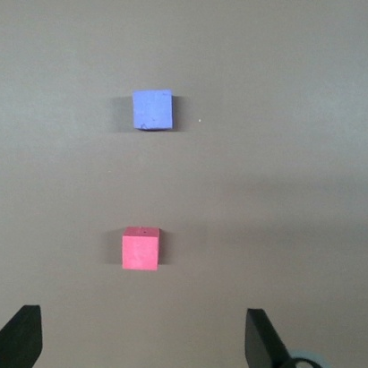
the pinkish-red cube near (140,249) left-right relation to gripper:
left
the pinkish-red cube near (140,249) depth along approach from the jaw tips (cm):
42.2
